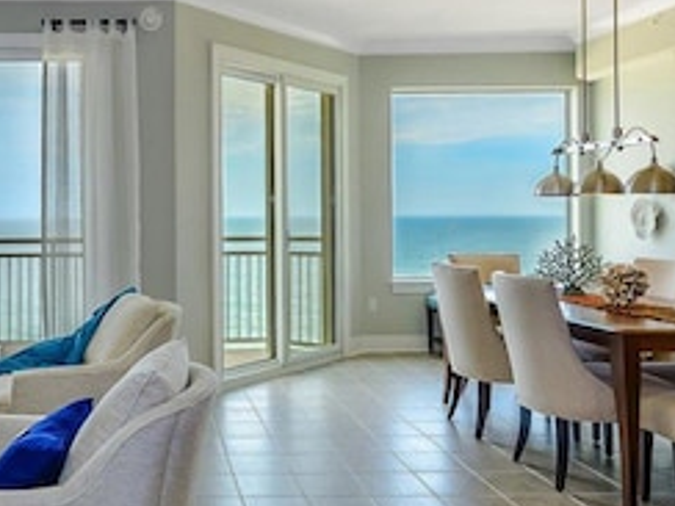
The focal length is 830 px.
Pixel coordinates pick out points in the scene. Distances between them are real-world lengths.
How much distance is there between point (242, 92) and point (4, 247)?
82.5 inches

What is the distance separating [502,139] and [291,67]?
2233 mm

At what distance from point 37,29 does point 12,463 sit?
12.6 feet

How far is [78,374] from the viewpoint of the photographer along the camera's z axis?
9.98 ft

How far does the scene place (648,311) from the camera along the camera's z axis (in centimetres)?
446

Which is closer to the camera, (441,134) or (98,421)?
(98,421)

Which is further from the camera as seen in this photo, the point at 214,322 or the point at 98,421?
the point at 214,322

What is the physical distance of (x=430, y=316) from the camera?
7458 millimetres

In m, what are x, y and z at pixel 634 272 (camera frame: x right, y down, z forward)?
(1.39, 0.09, 4.61)

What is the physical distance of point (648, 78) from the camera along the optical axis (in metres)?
6.96

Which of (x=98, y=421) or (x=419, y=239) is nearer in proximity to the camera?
(x=98, y=421)

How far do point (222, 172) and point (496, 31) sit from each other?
2826 millimetres

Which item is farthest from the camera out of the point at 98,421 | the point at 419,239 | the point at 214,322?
the point at 419,239

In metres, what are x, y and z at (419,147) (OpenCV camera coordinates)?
(0.63, -0.92, 7.63)

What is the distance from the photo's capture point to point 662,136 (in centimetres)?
678

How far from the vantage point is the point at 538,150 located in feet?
25.8

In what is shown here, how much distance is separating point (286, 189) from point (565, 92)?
2.77 metres

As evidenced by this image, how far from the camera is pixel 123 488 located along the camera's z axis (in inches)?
68.9

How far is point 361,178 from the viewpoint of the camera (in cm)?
739

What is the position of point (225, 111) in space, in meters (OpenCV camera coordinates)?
(-0.83, -1.01, 5.88)

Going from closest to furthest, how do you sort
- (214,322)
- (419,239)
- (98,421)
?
1. (98,421)
2. (214,322)
3. (419,239)

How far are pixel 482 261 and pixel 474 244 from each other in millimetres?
1500

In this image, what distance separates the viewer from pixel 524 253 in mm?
8030
